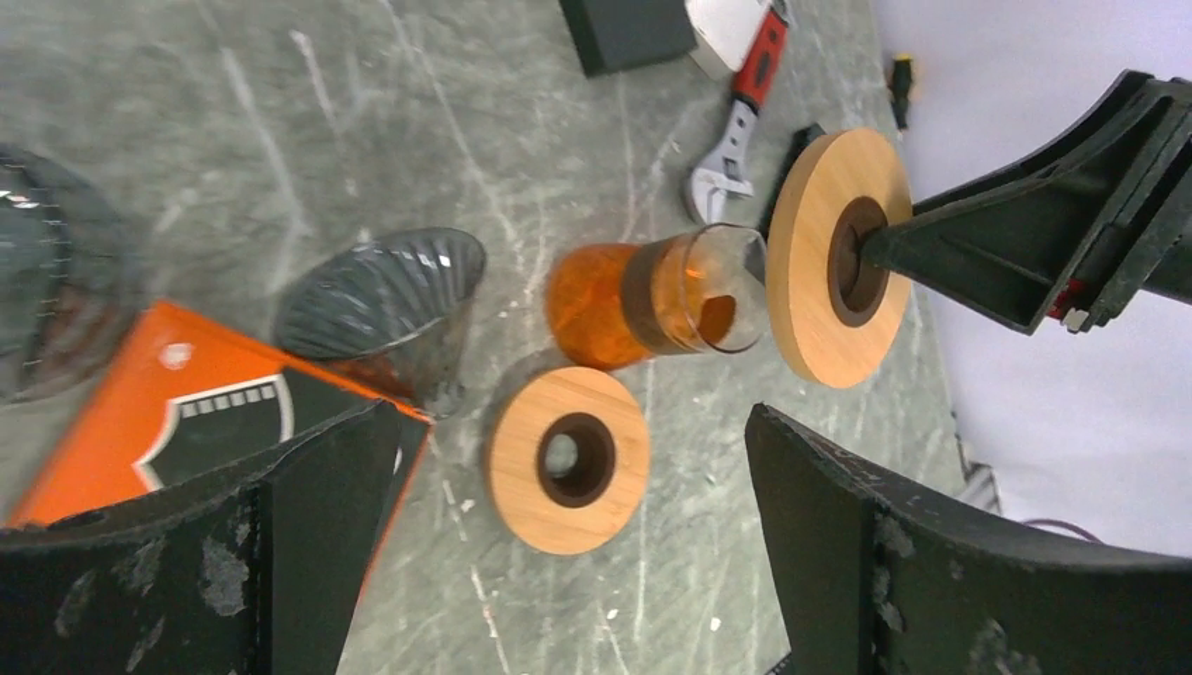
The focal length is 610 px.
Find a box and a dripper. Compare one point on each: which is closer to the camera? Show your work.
Box: at (169, 422), depth ~ 24.6 cm
Dripper: at (384, 307), depth ~ 35.1 cm
Depths: 24.6 < 35.1
Closer to the camera: box
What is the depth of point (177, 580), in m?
0.07
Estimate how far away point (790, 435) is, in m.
0.12
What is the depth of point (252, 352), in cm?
26.4
